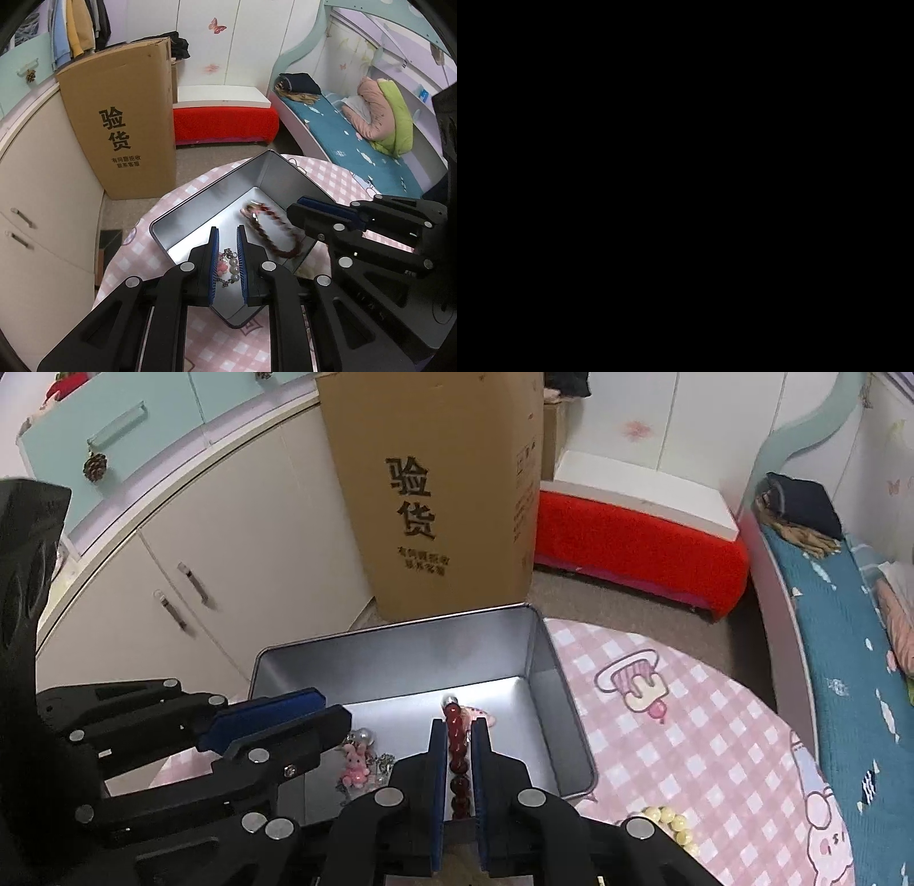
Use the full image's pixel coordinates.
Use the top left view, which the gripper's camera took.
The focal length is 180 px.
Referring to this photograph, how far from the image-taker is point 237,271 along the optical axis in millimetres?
164

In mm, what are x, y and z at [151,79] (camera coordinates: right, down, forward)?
(-257, -381, 483)

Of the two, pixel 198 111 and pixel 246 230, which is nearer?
pixel 246 230

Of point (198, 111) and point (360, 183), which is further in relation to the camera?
point (198, 111)

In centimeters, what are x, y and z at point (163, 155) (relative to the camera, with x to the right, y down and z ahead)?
(-28.9, -16.5, 78.6)

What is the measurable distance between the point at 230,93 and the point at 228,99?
0.105m

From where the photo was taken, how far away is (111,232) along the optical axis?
83.4cm

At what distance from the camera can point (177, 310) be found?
0.168 feet

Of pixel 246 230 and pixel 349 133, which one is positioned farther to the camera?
pixel 349 133

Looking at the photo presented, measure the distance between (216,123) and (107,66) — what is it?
0.812 m

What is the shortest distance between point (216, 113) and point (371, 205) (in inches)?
42.91

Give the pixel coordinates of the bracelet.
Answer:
[272, 232]

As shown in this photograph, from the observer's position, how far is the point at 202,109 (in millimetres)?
1016

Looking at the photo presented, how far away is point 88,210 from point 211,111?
0.917 meters

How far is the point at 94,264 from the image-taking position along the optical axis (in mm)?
679

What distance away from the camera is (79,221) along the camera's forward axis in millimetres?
593

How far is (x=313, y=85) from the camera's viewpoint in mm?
1059

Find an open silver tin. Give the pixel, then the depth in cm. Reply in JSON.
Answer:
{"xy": [268, 168], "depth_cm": 19.6}

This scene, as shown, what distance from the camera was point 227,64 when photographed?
3.543 feet
